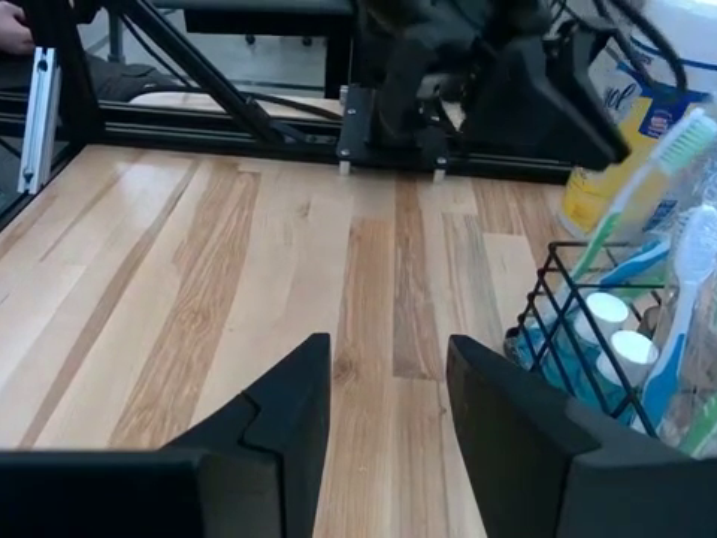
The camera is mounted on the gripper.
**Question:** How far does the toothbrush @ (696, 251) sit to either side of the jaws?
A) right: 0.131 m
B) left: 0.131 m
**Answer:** A) right: 0.131 m

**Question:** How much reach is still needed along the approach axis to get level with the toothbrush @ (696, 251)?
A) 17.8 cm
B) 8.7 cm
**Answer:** B) 8.7 cm

